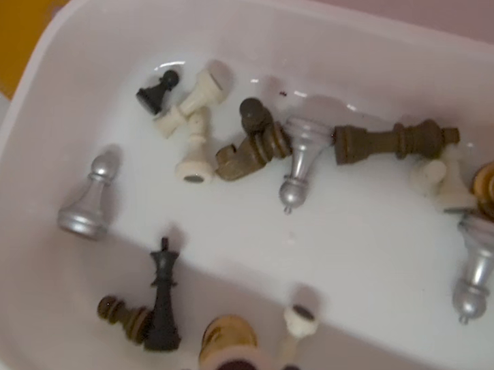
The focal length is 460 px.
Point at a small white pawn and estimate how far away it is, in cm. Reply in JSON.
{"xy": [194, 169], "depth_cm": 22.9}
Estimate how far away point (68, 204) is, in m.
0.236
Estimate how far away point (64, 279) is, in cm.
23.6
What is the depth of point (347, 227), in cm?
22.1
